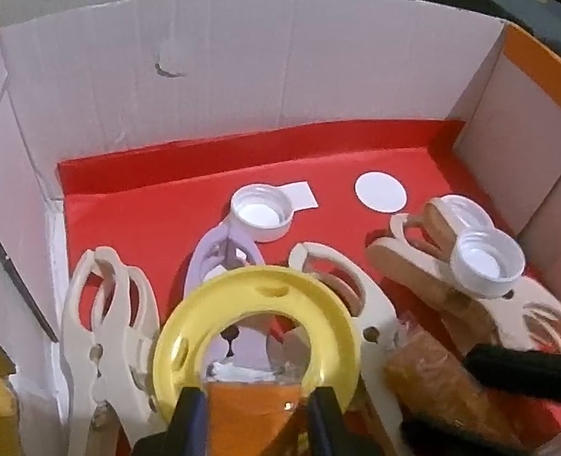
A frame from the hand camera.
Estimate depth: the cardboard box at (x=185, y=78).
Somewhere near 20.0 cm.

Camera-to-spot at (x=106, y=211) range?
It's about 21.9 cm away.

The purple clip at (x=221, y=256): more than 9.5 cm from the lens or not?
yes

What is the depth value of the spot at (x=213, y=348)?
Depth: 15.6 cm.

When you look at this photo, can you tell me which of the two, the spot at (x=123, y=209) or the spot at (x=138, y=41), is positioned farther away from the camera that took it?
The spot at (x=123, y=209) lies farther out.

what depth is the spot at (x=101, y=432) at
The depth is 13.4 cm.

